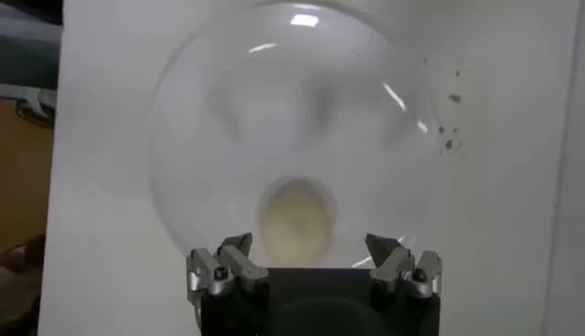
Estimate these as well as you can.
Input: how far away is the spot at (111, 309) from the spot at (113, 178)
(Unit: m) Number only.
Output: 0.146
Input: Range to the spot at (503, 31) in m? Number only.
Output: 0.357
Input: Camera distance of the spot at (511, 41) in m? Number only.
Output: 0.359
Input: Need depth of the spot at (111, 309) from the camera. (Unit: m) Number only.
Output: 0.329
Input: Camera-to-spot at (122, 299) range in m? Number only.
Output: 0.330
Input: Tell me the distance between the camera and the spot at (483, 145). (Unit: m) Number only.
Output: 0.362
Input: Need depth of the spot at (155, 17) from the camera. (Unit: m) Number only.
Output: 0.321
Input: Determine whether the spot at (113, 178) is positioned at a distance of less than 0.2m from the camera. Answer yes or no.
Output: no
